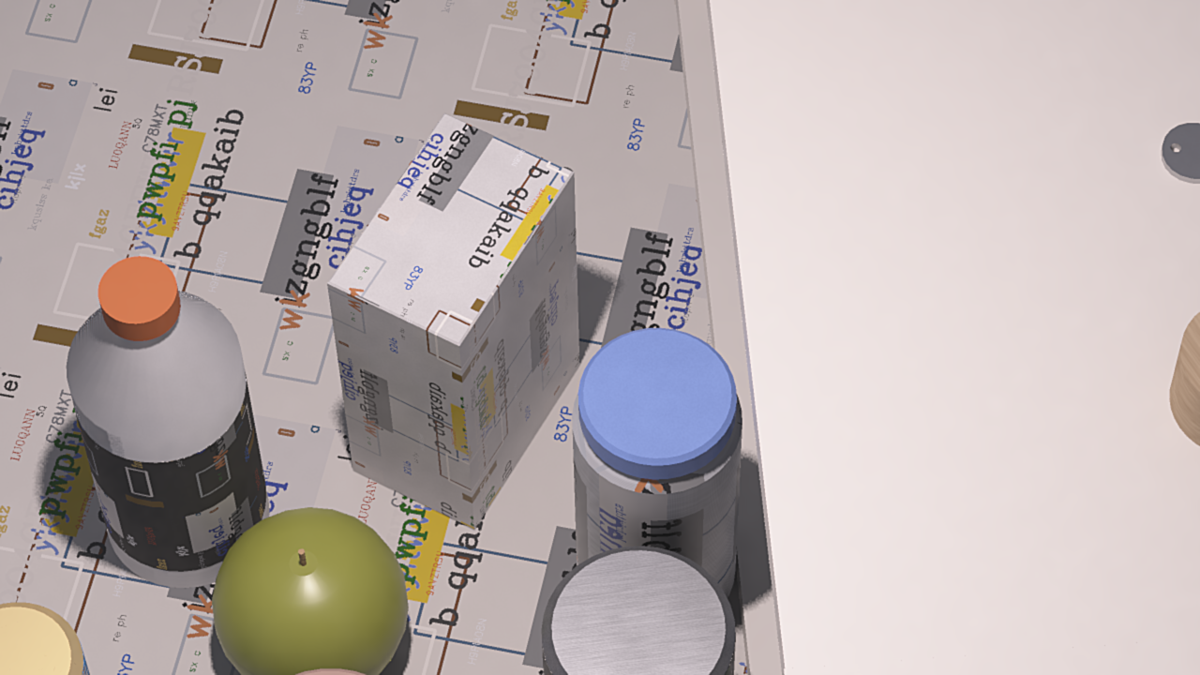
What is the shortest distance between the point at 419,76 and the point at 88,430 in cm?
29.5

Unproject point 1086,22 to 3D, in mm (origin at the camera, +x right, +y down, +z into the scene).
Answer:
(190, -123, 1446)

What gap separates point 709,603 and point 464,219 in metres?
0.179

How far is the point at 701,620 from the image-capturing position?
4.604 feet

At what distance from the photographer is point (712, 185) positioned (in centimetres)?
161.5

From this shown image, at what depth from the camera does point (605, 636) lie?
4.594 ft

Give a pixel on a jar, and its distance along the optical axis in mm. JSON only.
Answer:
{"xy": [658, 451], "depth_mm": 1394}

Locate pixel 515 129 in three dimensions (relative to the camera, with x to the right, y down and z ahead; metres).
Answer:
(-0.038, -0.093, 1.651)

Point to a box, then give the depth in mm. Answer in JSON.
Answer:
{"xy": [457, 319], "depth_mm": 1423}

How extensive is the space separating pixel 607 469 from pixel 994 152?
0.629 feet

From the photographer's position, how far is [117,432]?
56.20 inches

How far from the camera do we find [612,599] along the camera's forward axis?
140.8 cm

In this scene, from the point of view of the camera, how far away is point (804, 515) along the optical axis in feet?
4.383

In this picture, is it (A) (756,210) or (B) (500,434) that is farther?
(B) (500,434)

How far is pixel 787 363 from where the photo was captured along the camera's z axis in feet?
4.490

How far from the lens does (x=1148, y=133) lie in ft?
4.656

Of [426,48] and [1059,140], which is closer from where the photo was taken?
[1059,140]

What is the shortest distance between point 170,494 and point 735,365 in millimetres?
255

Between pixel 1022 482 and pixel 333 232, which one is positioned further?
pixel 333 232
